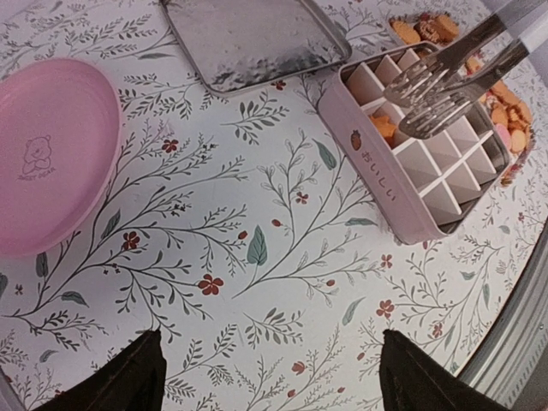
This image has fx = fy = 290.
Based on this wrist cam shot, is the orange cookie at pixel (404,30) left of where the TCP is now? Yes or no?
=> no
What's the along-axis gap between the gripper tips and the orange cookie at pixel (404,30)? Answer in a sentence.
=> The gripper's remaining advance to be level with the orange cookie at pixel (404,30) is 35.5 cm.
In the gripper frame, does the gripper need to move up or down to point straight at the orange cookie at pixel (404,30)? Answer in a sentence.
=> To aim directly at the orange cookie at pixel (404,30), the end effector must shift, in its own frame, up.
